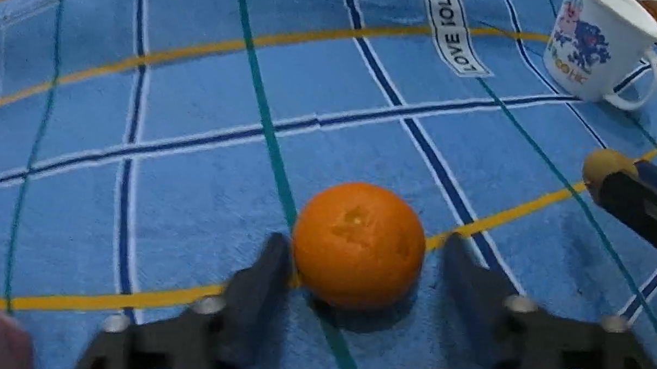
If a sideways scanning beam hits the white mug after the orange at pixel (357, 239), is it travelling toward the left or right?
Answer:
right
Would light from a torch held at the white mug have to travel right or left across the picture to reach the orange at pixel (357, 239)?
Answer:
left
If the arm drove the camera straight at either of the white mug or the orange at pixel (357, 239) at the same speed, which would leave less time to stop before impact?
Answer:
the orange
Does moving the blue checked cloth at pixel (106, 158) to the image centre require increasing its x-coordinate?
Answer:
yes
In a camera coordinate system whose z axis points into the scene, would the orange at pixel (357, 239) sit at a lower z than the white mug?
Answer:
yes
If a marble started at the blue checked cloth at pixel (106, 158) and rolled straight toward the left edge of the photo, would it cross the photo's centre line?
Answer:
no
